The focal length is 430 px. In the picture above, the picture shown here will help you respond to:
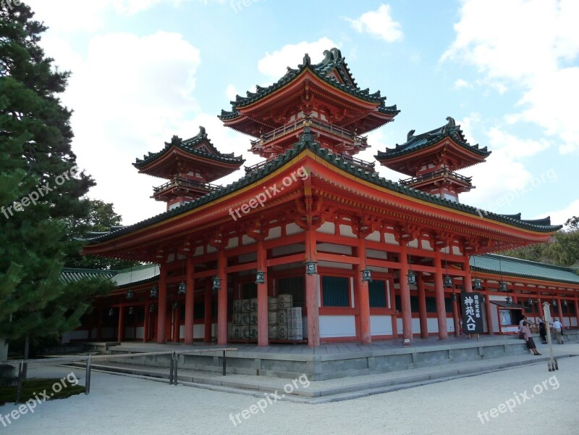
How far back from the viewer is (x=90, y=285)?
13.0 meters

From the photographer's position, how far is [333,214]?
12984 millimetres

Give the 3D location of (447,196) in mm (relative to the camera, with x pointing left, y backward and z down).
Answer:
(-8115, -22031, -1096)

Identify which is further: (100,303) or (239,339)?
(100,303)

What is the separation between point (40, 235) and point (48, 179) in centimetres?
461

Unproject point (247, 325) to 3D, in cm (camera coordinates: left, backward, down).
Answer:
(150, -1520, 380)

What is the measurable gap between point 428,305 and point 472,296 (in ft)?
10.8

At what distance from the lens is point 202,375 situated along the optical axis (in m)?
12.6

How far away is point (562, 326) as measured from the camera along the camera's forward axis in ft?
101

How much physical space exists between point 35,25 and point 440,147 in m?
18.6

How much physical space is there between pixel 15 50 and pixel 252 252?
961 cm

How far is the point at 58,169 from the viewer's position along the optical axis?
13.9m

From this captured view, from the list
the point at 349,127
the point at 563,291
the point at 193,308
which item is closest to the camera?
the point at 193,308

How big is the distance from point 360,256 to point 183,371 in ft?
22.0

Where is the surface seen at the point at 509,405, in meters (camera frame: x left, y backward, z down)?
(-4.20, -8.19, 3.58)

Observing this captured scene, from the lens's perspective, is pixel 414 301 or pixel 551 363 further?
pixel 414 301

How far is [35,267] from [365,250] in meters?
9.53

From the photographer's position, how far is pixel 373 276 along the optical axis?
1570 centimetres

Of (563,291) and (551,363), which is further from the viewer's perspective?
(563,291)

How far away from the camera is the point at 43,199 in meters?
13.5

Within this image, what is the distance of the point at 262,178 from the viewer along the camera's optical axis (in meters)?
10.9

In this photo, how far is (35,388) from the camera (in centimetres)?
1109

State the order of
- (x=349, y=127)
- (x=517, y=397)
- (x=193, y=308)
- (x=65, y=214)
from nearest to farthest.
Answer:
(x=517, y=397)
(x=65, y=214)
(x=193, y=308)
(x=349, y=127)
